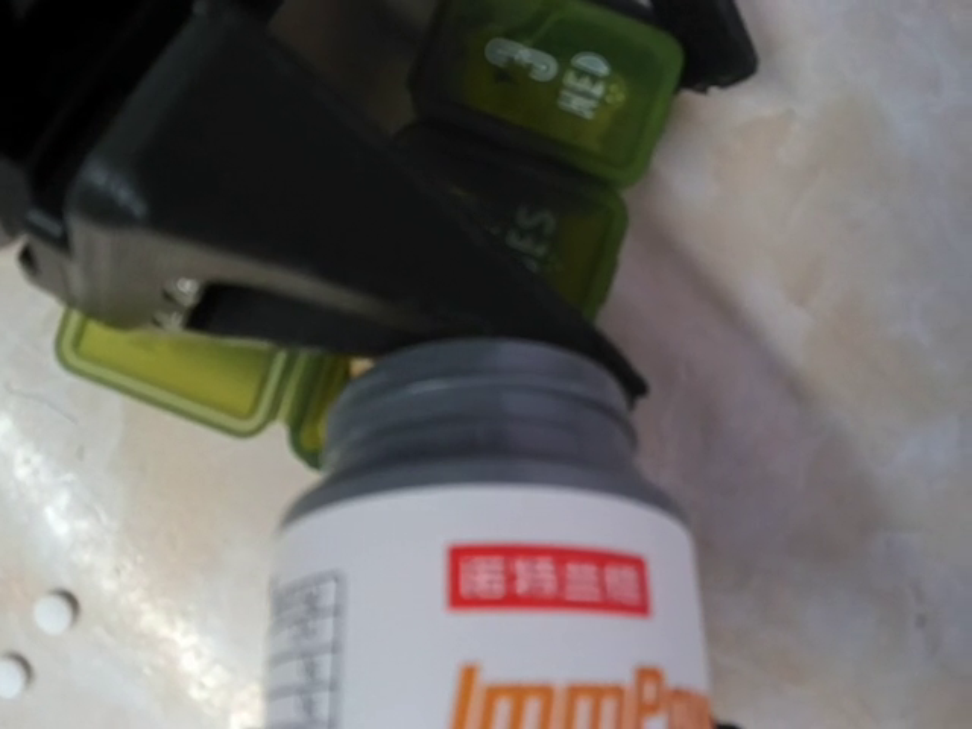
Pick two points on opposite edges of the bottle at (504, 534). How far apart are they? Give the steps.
Physical span ≈ 4.4 cm
Endpoints: (280, 534), (688, 534)
Apparent span = 688 - 280 = 408 px
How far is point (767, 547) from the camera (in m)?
0.14
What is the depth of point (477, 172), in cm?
12.1
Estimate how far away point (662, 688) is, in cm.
6.8
